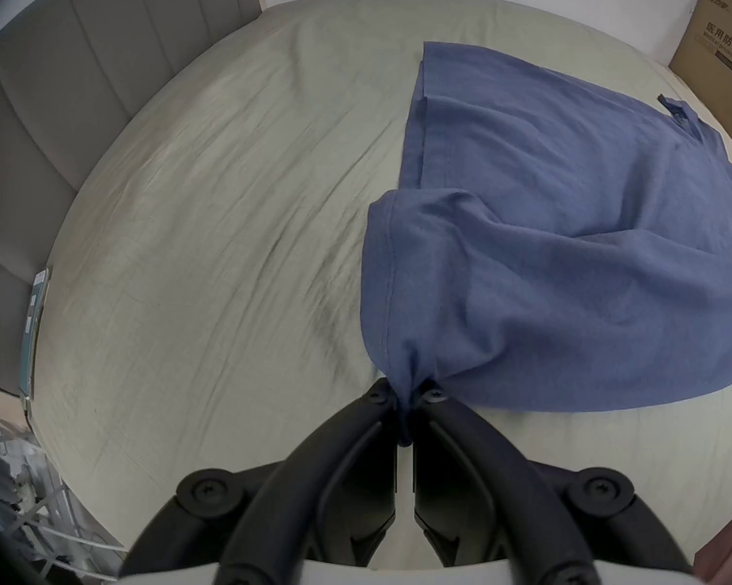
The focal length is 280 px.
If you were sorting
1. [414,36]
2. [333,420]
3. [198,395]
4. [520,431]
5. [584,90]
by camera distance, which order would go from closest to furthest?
[333,420]
[520,431]
[198,395]
[584,90]
[414,36]

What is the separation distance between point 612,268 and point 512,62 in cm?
27.1

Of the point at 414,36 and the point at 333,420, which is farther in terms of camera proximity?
the point at 414,36

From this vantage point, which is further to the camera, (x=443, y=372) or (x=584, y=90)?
(x=584, y=90)

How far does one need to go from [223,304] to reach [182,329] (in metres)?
0.04

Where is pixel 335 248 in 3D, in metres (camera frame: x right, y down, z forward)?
(-0.017, -0.025, 0.154)

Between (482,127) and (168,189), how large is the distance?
27.3cm

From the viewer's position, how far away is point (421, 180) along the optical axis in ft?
0.53

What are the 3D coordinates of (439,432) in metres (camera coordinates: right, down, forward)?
(0.021, 0.042, 0.074)

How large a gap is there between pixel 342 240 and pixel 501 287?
0.09 meters

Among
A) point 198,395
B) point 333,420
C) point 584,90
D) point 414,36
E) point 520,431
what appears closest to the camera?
point 333,420

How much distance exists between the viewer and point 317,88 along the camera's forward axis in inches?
8.83

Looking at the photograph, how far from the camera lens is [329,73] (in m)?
0.24

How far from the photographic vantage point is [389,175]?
0.17 m

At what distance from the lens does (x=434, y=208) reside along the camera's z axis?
141 millimetres

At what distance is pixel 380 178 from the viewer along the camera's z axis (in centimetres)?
16.9

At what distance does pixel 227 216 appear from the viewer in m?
0.17

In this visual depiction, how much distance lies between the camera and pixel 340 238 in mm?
156

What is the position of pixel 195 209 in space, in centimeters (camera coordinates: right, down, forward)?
(-13.4, -6.0, 18.3)

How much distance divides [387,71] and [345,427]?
1.010 feet

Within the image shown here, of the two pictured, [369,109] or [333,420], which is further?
[369,109]

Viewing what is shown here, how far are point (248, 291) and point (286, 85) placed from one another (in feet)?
0.77

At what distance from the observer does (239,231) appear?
169 millimetres
